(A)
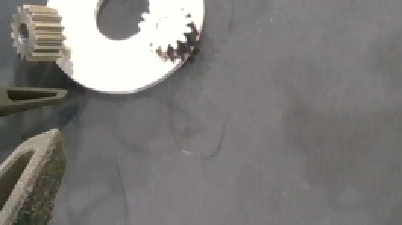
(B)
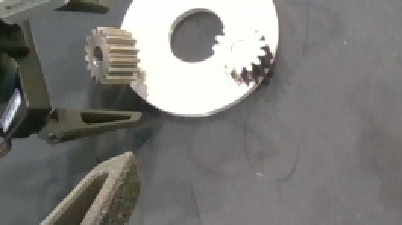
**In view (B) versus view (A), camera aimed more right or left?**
left

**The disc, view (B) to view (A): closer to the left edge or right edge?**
left edge

